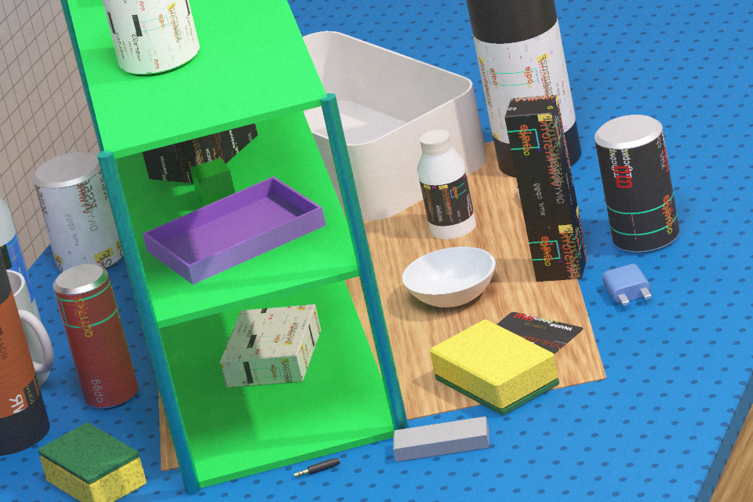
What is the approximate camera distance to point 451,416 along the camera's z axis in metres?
2.794

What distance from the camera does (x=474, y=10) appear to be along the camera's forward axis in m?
3.106

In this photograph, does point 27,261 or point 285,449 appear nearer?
point 285,449

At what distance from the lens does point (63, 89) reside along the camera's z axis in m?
3.654

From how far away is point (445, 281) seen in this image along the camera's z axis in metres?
3.006

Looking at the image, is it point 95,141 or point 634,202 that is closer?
point 634,202

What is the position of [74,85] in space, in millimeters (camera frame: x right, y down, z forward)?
(-361, -197, 3681)

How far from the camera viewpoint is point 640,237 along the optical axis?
9.772ft

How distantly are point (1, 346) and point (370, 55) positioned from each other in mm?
675

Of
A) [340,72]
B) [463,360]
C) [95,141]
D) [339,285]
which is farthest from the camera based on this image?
[95,141]

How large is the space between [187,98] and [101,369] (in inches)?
13.63

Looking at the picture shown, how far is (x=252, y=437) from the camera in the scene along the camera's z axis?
2.813 m

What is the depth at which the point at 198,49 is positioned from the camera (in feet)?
9.016

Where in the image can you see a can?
(637, 183)

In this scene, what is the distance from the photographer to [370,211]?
3156 mm

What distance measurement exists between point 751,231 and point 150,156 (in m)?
0.587

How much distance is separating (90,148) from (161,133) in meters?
1.110

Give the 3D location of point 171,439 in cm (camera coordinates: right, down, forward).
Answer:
(-19.0, 17.5, 285.1)

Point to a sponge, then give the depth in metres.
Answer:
(494, 366), 2.787 metres
